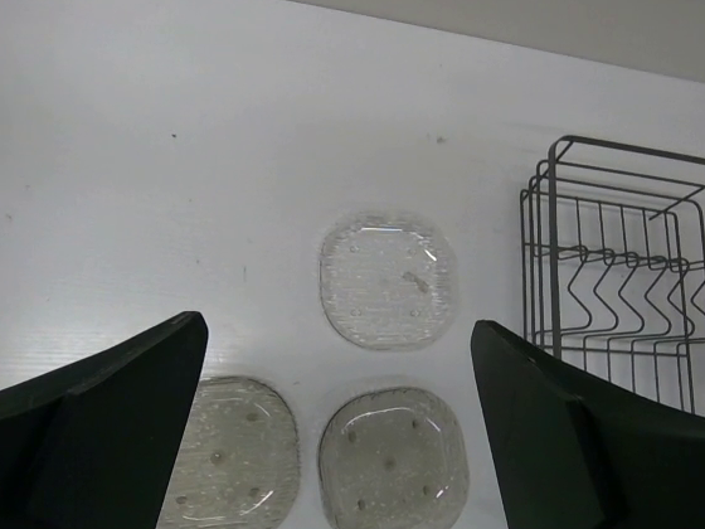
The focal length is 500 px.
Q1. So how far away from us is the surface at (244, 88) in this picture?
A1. 0.520m

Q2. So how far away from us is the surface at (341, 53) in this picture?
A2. 0.554m

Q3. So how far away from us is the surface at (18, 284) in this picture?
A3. 0.434m

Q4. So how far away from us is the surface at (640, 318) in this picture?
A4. 0.565m

